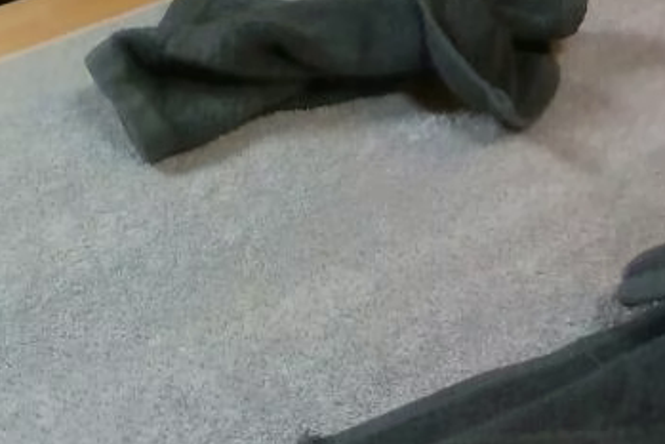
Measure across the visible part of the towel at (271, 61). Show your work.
True size ≈ 26.3 cm
Opposite edges: (93, 78), (571, 34)
Size in pixels = √((571 − 93)² + (78 − 34)²) = 480 px
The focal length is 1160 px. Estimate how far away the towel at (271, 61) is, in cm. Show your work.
Depth = focal length × true size / size in pixels = 1160 × 26.3 / 480 = 63.6 cm
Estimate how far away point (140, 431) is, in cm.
47.5
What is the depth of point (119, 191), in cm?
58.2
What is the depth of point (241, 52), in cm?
59.3
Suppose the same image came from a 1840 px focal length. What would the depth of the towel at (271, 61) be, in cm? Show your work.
Depth = focal length × true size / size in pixels = 1840 × 26.3 / 480 = 100.8 cm
